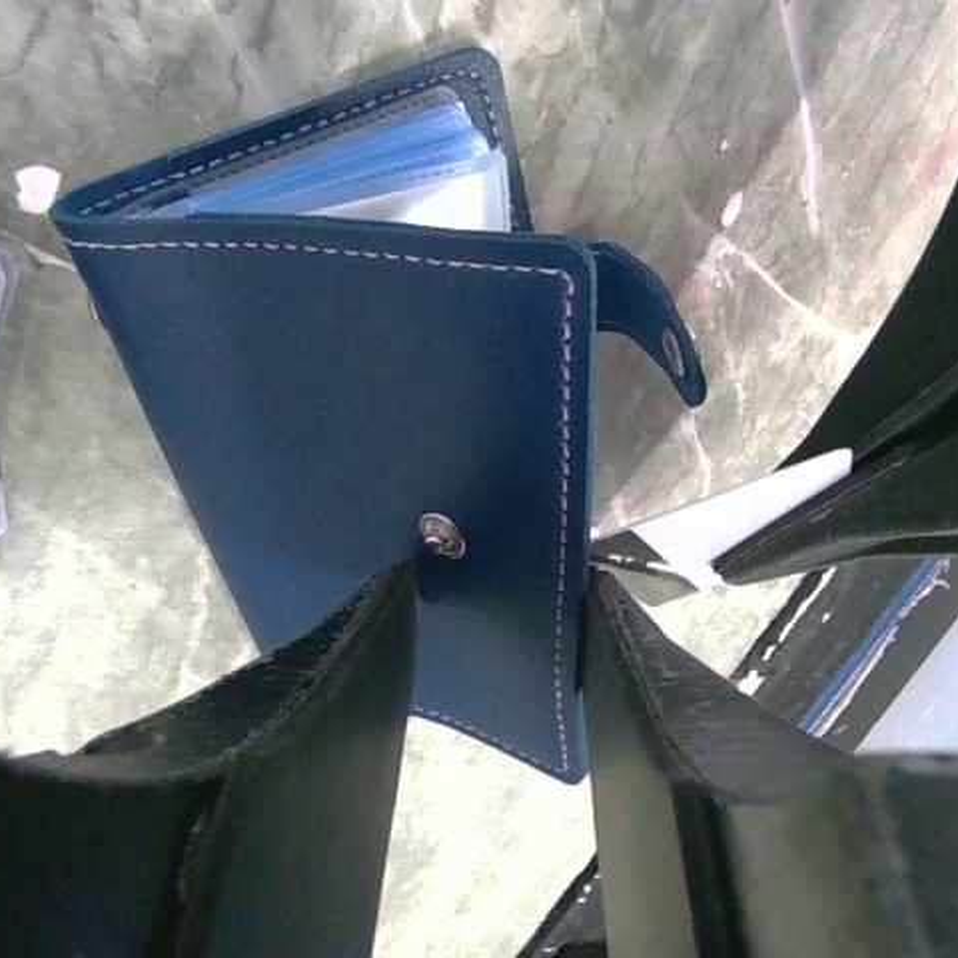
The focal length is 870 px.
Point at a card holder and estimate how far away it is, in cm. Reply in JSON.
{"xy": [356, 354], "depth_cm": 12.0}
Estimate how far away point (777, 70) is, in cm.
18.9
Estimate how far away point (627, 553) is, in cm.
15.7
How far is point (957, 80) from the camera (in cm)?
22.1
